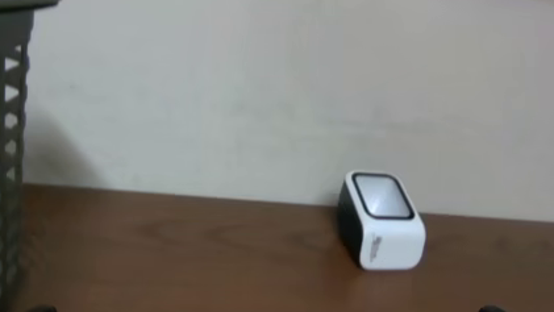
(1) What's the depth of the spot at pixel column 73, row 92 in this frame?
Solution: About 55.9 cm from the camera.
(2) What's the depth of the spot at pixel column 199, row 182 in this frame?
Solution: About 63.9 cm from the camera.
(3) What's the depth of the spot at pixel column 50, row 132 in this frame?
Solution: About 57.2 cm from the camera.
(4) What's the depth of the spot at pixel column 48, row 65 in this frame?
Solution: About 54.2 cm from the camera.
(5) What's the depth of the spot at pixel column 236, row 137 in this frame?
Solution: About 62.3 cm from the camera.
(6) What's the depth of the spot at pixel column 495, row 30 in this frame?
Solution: About 63.4 cm from the camera.
